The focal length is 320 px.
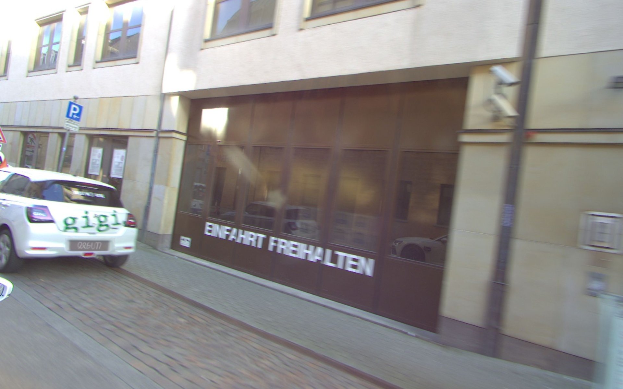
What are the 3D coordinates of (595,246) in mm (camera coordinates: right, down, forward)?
(3508, 515, 3969)

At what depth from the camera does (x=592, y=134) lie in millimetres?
4032

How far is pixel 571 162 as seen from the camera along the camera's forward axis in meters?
4.15

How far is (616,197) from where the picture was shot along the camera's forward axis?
3893 mm

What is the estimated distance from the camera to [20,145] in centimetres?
1313

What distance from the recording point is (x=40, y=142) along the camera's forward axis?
12.3 meters

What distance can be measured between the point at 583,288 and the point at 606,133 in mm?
1867

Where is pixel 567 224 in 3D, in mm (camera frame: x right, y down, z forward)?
(3273, 262, 4122)

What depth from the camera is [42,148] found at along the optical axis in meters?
14.1

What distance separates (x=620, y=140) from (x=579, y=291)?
1844 mm

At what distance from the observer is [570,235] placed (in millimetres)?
4111

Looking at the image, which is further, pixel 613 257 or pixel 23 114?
pixel 23 114

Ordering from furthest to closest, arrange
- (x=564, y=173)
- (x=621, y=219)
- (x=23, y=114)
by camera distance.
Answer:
1. (x=23, y=114)
2. (x=564, y=173)
3. (x=621, y=219)

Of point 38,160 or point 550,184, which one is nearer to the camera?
point 550,184

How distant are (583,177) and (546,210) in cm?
56

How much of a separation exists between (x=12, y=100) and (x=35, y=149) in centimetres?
201

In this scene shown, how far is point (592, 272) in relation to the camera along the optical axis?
3.96 meters

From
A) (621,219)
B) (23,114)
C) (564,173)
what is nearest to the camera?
(621,219)

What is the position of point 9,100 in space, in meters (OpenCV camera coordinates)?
(-12.92, -4.22, 13.62)

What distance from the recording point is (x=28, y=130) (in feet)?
41.3

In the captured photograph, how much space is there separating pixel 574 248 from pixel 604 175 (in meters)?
0.94

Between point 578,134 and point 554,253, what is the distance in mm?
1503

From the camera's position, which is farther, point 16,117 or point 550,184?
point 16,117
